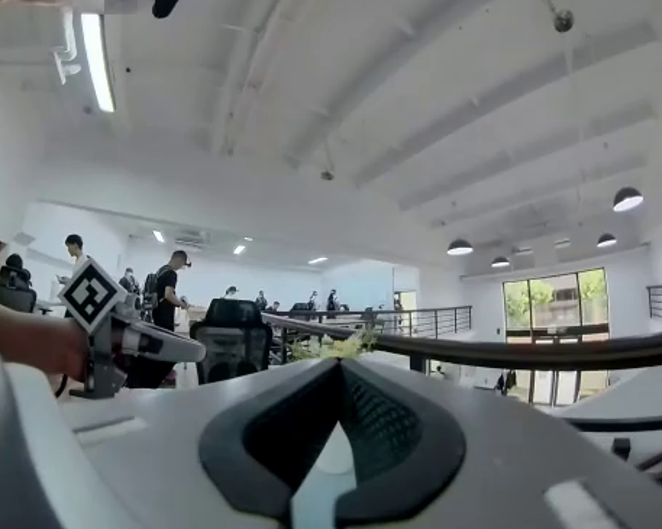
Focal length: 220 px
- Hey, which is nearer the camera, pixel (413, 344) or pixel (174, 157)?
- pixel (413, 344)
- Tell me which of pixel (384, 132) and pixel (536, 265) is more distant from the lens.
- pixel (536, 265)
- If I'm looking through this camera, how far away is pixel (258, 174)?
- 342 centimeters
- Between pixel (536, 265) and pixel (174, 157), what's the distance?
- 807 centimeters
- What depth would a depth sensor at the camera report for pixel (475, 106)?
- 230 centimeters
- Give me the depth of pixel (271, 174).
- 354 centimeters
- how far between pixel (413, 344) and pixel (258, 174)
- 354 centimeters
